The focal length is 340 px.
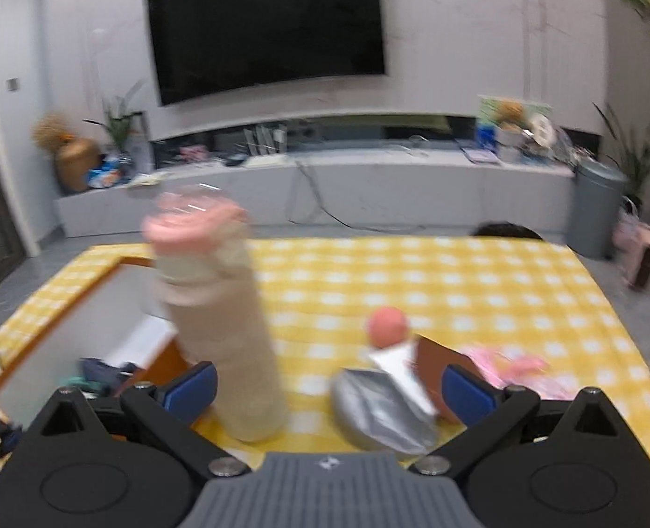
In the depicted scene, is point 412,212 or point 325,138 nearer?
point 412,212

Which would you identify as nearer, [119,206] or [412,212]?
[412,212]

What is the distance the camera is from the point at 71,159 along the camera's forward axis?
5.355ft

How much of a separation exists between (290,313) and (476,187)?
3.859ft

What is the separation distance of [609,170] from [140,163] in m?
2.318

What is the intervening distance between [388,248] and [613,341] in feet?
1.302

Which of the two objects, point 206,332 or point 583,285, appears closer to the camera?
point 206,332

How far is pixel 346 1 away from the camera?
1158 millimetres

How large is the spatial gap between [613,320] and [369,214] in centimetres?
119.2

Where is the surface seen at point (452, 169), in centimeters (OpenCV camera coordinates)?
(51.7, -39.0, 133.6)

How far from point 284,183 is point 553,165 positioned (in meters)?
1.216

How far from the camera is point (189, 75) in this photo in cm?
143.2

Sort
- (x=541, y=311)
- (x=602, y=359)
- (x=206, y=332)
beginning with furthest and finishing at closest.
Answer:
(x=541, y=311)
(x=602, y=359)
(x=206, y=332)

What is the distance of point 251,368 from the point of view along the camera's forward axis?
257 mm

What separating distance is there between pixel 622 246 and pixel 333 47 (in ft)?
5.016

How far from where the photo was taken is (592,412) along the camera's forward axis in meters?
0.064

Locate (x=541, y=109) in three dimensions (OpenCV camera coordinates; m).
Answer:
(0.999, -0.733, 1.294)

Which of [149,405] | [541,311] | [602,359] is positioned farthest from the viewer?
[541,311]

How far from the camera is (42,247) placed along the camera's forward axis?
1841 mm

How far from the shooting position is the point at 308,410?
336 millimetres

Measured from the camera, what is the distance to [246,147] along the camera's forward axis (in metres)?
1.659

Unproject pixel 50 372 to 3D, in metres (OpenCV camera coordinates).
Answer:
(-0.341, 0.129, 0.320)

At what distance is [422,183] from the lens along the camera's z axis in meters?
1.393
